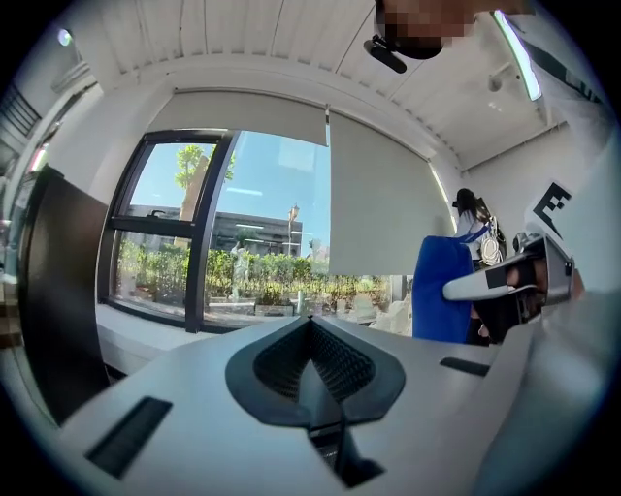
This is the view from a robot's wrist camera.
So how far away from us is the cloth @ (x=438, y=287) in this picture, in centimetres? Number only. 14.1
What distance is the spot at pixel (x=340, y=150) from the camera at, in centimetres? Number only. 120.2
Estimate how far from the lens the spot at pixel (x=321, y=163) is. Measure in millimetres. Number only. 1229
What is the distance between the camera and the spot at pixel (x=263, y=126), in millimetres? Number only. 1010
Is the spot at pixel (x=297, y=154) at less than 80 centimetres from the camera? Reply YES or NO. NO.
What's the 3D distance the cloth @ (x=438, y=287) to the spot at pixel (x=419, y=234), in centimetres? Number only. 161.8
